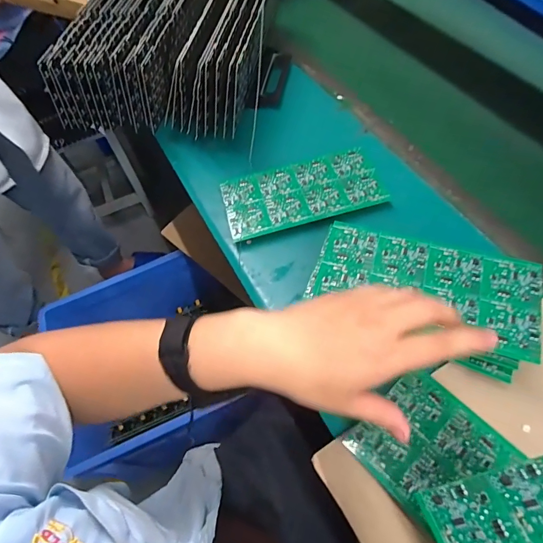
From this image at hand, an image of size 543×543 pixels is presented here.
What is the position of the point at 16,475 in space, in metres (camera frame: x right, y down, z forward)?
(-0.156, 0.124, 0.226)

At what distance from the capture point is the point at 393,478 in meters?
0.358

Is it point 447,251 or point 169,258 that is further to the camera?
point 169,258

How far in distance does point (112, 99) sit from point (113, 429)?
745mm

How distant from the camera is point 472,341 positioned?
0.290m

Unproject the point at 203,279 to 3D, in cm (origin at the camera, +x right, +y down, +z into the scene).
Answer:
(-18.5, 2.0, 100.6)

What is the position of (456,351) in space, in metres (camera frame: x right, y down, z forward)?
(0.134, 0.058, 0.285)

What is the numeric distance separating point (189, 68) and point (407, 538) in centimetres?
61.8

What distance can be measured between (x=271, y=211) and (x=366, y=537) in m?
0.381

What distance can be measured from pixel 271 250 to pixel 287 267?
33mm

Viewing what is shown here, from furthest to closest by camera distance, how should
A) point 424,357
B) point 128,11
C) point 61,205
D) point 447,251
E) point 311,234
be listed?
point 61,205, point 128,11, point 311,234, point 447,251, point 424,357

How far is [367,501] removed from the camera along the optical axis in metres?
0.370

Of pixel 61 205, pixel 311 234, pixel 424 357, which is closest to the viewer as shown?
pixel 424 357

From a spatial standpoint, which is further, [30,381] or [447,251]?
[447,251]

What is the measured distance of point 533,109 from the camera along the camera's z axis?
0.748 m

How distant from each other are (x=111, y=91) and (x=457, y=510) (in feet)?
2.161

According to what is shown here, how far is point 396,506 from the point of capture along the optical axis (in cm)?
35.6

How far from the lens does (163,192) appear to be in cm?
140.0

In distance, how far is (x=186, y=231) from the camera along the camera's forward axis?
0.957 meters

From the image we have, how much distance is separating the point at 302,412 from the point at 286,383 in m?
0.255

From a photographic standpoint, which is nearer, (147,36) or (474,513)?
(474,513)

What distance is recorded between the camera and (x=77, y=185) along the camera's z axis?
97.4 cm

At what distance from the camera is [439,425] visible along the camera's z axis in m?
0.381
